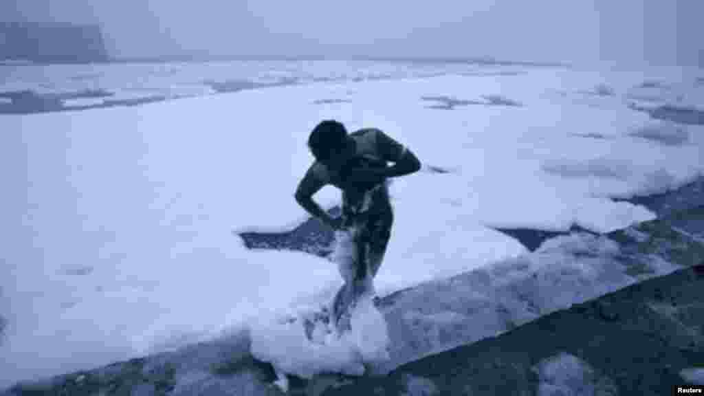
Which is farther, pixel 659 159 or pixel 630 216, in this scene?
pixel 659 159

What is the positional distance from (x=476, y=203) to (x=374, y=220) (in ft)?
12.1

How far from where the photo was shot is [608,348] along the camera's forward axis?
8.93 ft

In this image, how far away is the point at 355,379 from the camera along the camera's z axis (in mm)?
2447

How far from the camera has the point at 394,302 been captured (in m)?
3.23

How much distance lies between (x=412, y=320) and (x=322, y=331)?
736 millimetres

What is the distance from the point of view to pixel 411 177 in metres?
6.58

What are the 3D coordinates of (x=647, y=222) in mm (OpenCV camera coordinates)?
(3391, 280, 4391)

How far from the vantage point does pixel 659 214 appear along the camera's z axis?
5.20 metres

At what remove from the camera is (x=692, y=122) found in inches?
414

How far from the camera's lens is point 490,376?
2.52m

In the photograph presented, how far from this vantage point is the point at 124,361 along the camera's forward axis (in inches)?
107

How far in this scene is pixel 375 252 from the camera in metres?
2.50

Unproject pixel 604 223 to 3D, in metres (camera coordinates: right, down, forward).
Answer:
(3.24, 0.33, 4.90)

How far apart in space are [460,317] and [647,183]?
16.3ft

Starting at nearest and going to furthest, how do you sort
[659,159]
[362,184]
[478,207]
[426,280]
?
[362,184] → [426,280] → [478,207] → [659,159]

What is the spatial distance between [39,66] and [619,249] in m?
28.4

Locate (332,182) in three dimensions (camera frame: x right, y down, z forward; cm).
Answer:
(-12, -9, 231)

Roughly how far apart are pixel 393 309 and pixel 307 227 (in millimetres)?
2206

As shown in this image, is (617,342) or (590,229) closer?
(617,342)

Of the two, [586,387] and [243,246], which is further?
[243,246]

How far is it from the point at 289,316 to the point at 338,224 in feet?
3.18

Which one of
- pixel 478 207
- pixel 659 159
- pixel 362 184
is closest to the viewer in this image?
pixel 362 184
